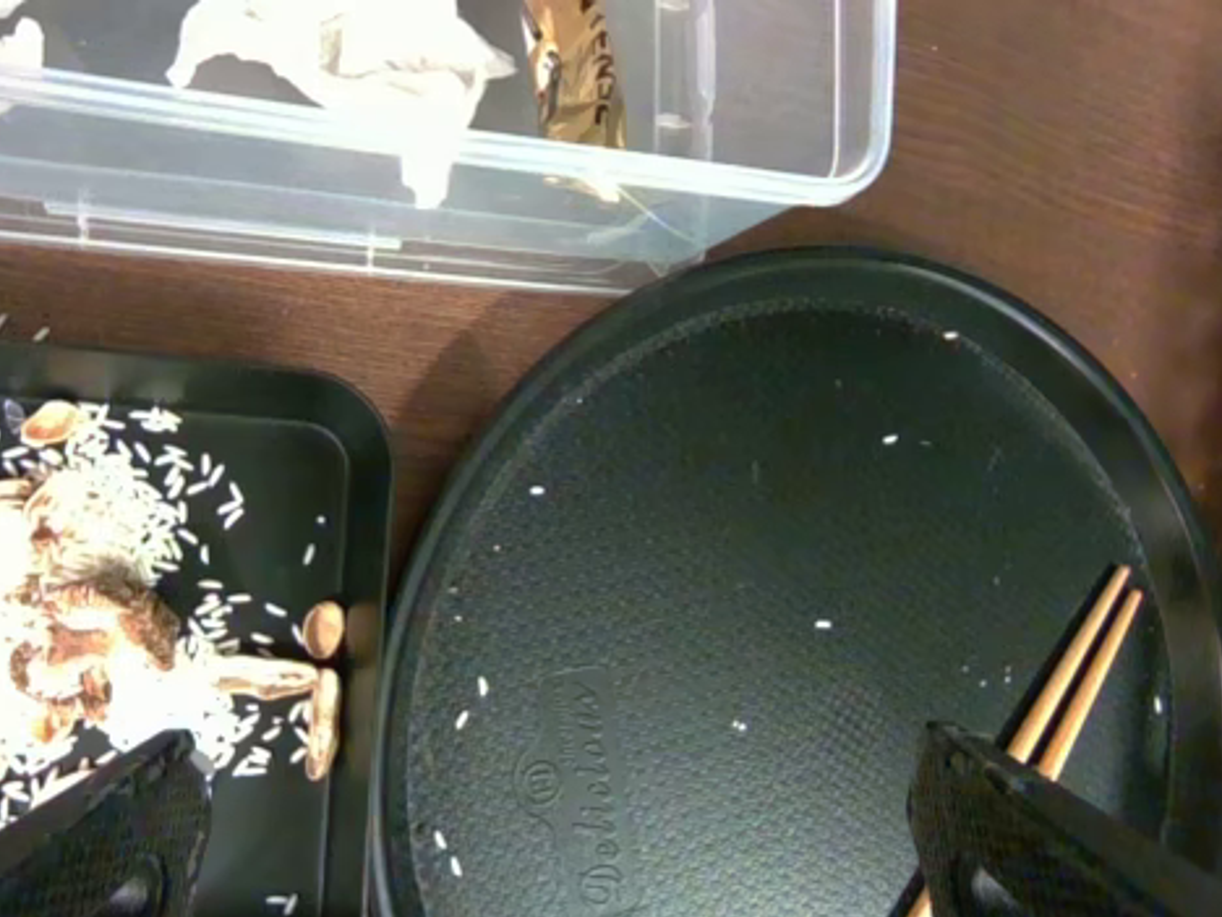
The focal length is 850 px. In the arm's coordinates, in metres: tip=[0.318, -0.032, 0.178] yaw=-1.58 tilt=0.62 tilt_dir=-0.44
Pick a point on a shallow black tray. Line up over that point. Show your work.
Shallow black tray: pixel (821, 442)
Where the gripper would land: (399, 635)
Error right in the image ≈ 0.160 m
Error up in the image ≈ 0.069 m
Image right, in the arm's axes = (cos(yaw), sin(yaw)) = (cos(-1.58), sin(-1.58)) = (-0.009, -1.000)
Image up, in the arm's axes = (-sin(yaw), cos(yaw)) = (1.000, -0.009)
Move = error right * image right + error up * image up = 0.160 * (-0.009, -1.000) + 0.069 * (1.000, -0.009) = (0.068, -0.161) m
Target = tip + move = (0.318, -0.032) + (0.068, -0.161) = (0.386, -0.193) m
Distance to move = sqrt(0.068^2 + (-0.161)^2) = 0.175 m
Lined up already (within 0.02 m)? 0.175 >= 0.02, so no
